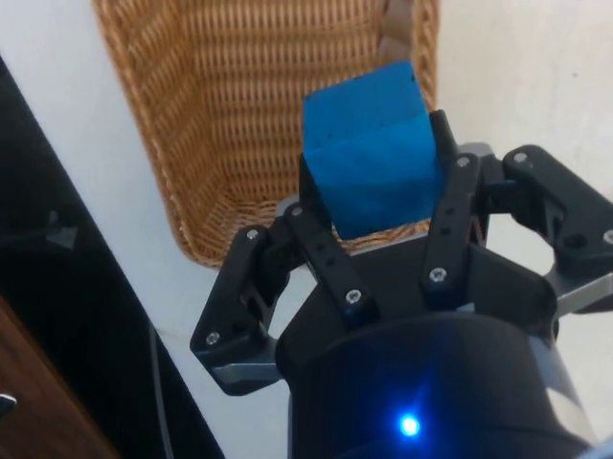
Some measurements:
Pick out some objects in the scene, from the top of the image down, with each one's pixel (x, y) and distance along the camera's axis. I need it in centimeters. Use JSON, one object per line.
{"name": "brown wicker basket", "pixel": [215, 90], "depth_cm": 40.6}
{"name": "brown wooden drawer", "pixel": [46, 421], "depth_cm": 83.8}

